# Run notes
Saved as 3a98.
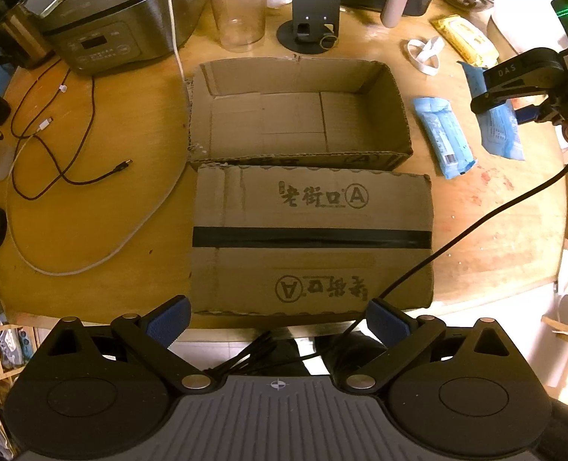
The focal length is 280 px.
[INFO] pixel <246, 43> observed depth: 0.34 m
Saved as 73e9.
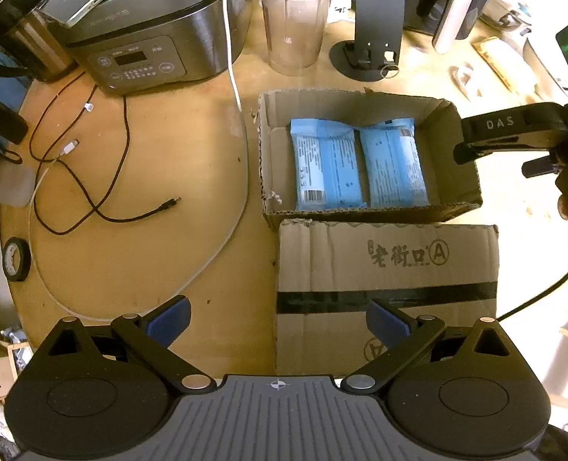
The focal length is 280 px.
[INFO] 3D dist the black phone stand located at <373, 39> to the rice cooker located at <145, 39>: 0.27 m
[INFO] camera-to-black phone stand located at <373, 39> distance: 0.27 m
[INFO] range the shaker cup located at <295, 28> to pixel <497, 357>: 0.33 m
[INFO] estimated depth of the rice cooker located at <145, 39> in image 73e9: 0.21 m
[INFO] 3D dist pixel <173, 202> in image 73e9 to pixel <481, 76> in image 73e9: 0.53 m
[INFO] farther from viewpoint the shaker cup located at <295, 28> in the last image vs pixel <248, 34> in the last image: pixel <248, 34> in the last image
